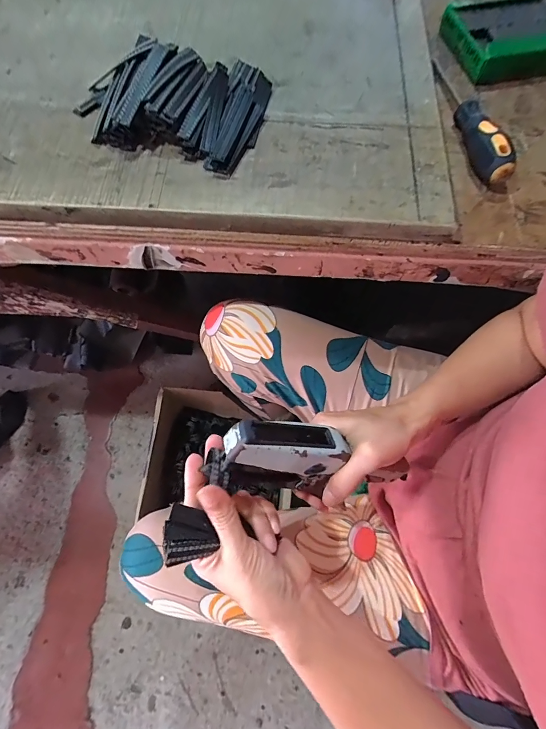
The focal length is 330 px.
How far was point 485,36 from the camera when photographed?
16.54 inches

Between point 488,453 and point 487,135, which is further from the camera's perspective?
point 487,135

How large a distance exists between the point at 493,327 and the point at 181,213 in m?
0.35

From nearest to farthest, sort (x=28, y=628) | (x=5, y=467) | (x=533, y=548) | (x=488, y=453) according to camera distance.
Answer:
(x=533, y=548) < (x=488, y=453) < (x=28, y=628) < (x=5, y=467)

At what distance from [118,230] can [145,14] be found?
308mm

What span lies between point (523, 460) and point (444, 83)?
17.22 inches

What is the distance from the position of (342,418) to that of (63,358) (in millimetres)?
1130

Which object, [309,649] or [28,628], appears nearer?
[309,649]

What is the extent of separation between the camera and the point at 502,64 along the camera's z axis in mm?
406

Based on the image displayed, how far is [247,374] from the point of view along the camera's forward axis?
453 mm

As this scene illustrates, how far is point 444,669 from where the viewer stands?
337 millimetres

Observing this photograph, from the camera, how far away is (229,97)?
1.133 feet

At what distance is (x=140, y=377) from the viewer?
1.11m

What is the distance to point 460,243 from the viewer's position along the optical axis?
1.095 feet

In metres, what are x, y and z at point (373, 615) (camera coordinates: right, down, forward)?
(0.102, 0.255, 0.340)

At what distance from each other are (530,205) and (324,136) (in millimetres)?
229

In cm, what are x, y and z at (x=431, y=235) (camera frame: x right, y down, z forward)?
(15.3, -12.5, 32.5)

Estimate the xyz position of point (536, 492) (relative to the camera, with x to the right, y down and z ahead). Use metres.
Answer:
(0.191, 0.093, 0.243)

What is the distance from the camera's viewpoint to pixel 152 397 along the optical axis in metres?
1.12

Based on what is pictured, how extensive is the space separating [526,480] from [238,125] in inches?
15.98

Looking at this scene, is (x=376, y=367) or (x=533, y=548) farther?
(x=376, y=367)

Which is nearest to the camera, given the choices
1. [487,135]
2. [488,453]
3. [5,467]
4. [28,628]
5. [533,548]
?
[533,548]

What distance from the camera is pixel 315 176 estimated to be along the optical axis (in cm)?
33.0
